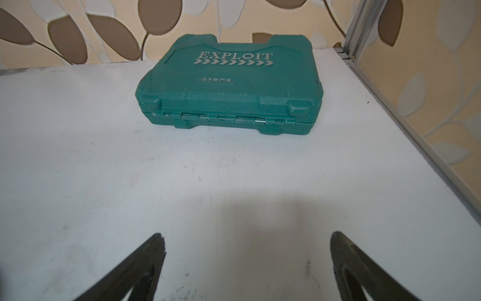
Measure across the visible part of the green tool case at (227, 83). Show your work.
True size ≈ 24.1 cm
Edge pixels: (139, 83), (321, 85)
Size in pixels = √((321 - 139)² + (85 - 83)²) = 182 px
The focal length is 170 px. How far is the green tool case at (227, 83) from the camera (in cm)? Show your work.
Depth = focal length × true size / size in pixels = 170 × 24.1 / 182 = 22.5 cm
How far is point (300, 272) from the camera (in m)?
0.142
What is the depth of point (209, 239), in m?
0.160
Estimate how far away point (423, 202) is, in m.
0.173
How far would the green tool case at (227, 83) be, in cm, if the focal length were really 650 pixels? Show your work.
Depth = focal length × true size / size in pixels = 650 × 24.1 / 182 = 86.1 cm
